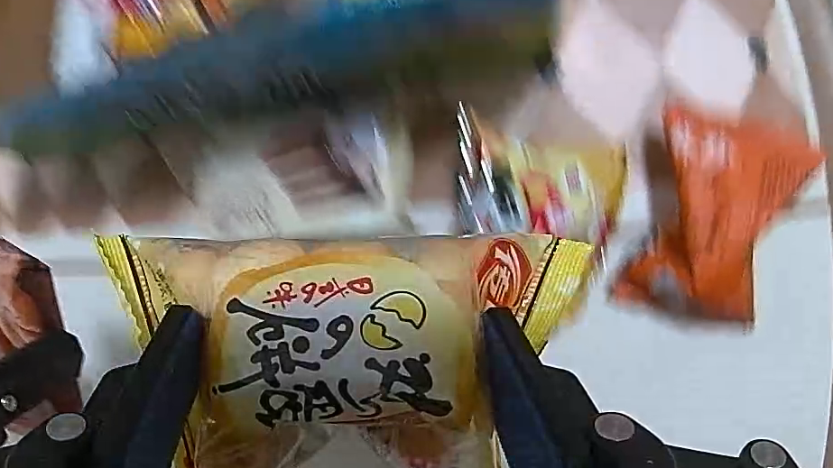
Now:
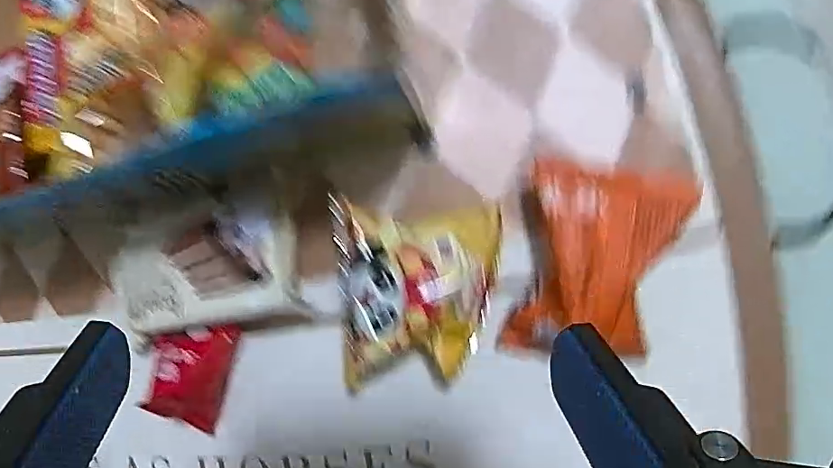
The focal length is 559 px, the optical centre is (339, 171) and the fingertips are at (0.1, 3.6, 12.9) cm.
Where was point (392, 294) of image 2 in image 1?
[514, 222]
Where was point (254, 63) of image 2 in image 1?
out of view
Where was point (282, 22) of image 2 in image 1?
out of view
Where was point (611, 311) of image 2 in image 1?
[732, 271]
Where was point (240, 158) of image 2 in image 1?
[365, 60]
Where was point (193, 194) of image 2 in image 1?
[301, 96]
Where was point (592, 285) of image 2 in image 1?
[718, 239]
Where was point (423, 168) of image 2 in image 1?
[547, 99]
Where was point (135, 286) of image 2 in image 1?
[223, 195]
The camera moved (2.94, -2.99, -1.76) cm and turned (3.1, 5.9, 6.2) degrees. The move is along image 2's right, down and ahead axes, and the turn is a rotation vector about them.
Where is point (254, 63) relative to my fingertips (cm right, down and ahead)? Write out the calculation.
In image 1: out of view, so can't triangulate
Estimated depth: about 29.5 cm
Right of the camera: about -4.6 cm
Down from the camera: about -5.8 cm
From the fingertips = (right, down, depth) - fingertips = (-4.6, -5.8, 29.5) - (0.1, 3.6, 12.9) = (-4.7, -9.4, 16.6) cm
Would closing now pinch that exact spot? no
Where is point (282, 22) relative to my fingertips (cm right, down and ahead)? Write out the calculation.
In image 1: out of view, so can't triangulate
Estimated depth: about 30.9 cm
Right of the camera: about -3.3 cm
Down from the camera: about -8.5 cm
From the fingertips = (right, down, depth) - fingertips = (-3.3, -8.5, 30.9) - (0.1, 3.6, 12.9) = (-3.4, -12.1, 18.0) cm
Would closing now pinch that exact spot? no
